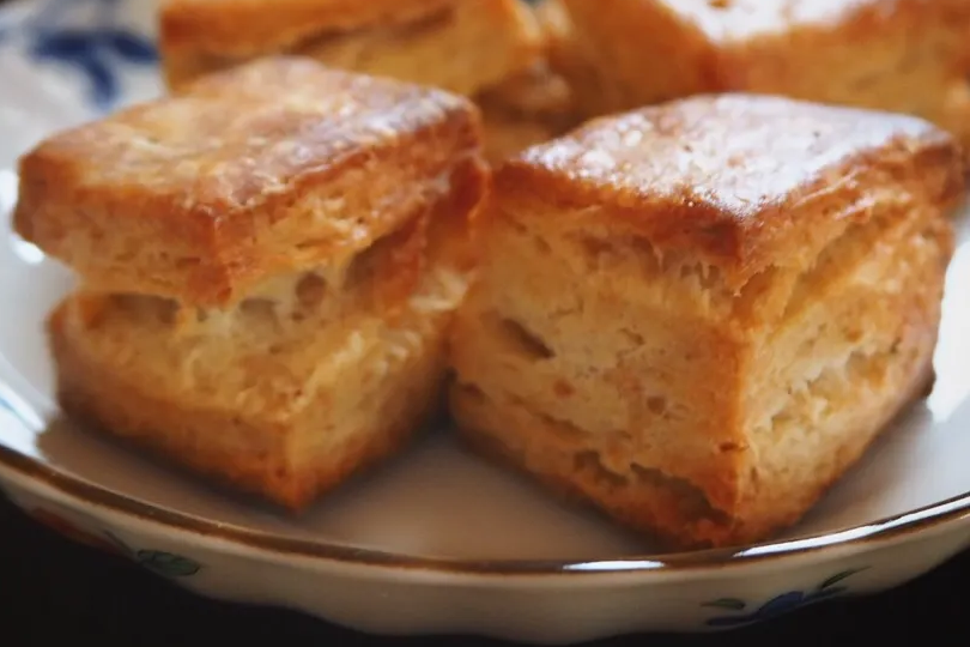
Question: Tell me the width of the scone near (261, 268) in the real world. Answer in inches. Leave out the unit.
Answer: 1.9

